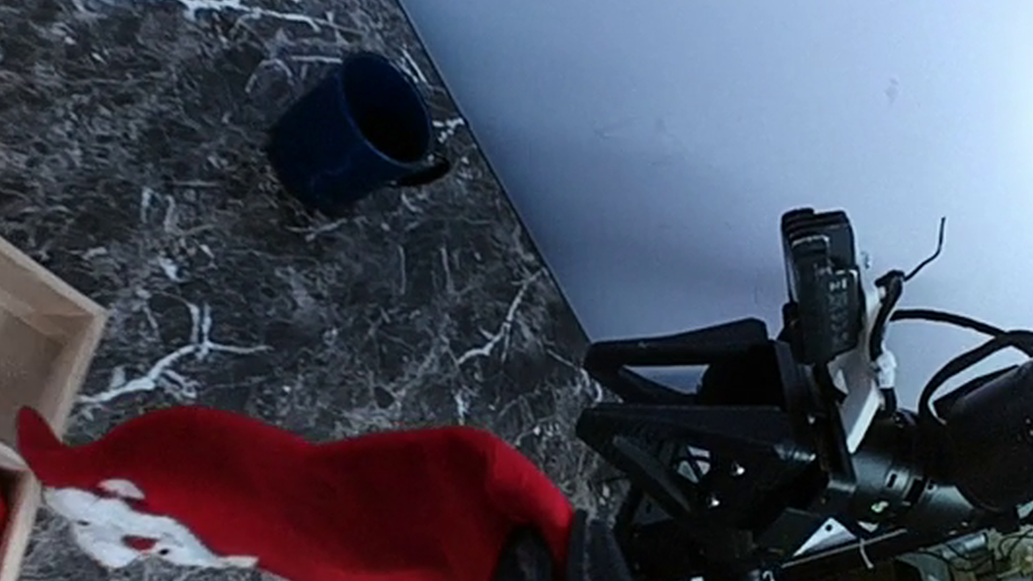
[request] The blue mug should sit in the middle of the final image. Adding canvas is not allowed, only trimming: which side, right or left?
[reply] Right
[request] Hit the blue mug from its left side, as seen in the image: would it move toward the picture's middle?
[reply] Yes
